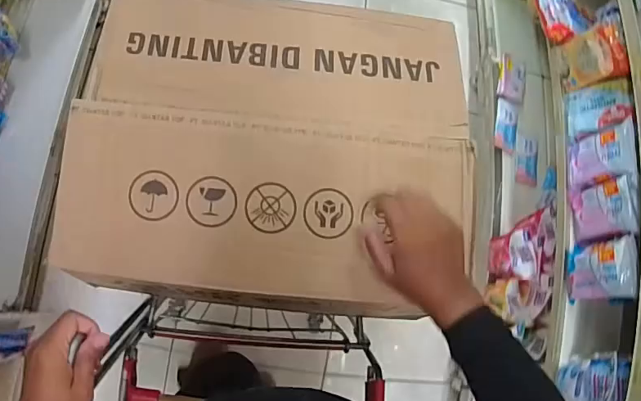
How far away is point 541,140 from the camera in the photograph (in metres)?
1.418

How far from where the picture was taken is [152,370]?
1169 mm

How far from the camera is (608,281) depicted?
2.766ft

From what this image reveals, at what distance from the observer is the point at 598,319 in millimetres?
989

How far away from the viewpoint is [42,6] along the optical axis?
1.242 meters

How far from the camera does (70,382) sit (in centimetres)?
32.7

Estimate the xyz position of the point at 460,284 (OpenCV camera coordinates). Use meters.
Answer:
(0.134, 0.079, 0.459)

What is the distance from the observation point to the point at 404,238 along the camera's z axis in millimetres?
459

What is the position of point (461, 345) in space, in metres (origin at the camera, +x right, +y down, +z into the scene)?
(0.134, 0.134, 0.442)

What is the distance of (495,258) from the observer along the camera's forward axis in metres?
1.222

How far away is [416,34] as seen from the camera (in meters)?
0.659
